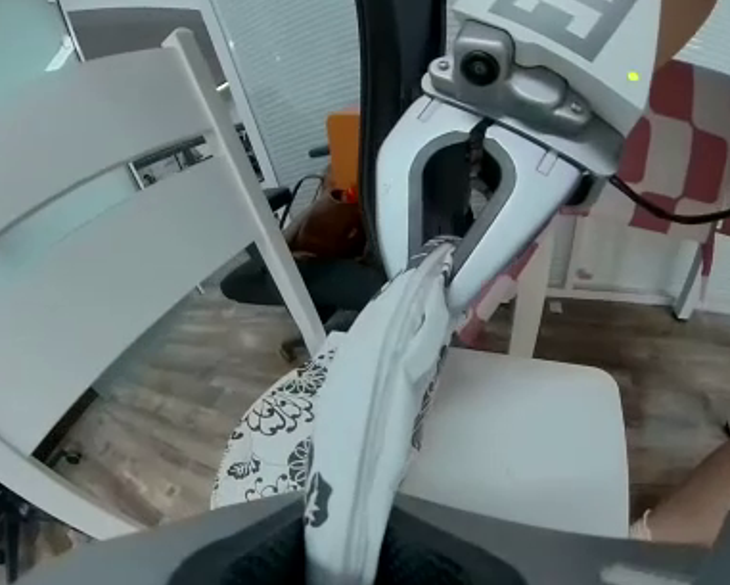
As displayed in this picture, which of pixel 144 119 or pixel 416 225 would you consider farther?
pixel 144 119

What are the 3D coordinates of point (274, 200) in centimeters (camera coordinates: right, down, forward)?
(-13.8, -14.8, 44.2)

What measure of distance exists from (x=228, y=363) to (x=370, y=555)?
48.36 inches

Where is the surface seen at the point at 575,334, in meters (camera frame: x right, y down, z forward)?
(0.731, 0.117, 0.891)

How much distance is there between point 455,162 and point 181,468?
108.1 centimetres

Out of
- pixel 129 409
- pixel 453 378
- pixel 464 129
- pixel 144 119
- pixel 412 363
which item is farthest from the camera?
pixel 129 409

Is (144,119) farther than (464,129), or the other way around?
(144,119)

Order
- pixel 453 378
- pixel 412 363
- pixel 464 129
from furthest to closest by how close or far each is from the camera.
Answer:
pixel 453 378, pixel 464 129, pixel 412 363

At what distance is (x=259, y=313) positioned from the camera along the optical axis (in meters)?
1.388

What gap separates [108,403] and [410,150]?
1683 millimetres

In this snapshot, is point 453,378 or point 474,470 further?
point 453,378

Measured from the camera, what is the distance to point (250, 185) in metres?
0.321

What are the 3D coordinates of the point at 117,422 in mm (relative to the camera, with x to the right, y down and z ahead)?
(-1104, 540, 921)

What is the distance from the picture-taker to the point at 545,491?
0.198 metres

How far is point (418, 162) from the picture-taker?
14.5 cm

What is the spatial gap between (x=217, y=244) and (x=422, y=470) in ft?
1.016

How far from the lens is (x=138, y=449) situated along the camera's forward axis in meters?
0.796

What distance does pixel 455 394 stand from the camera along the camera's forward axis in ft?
1.009

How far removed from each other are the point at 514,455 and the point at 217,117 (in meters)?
0.460

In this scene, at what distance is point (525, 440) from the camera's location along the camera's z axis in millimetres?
246

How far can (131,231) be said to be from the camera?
0.200 m

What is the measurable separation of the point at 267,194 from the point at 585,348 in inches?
39.87

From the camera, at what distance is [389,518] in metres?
0.066
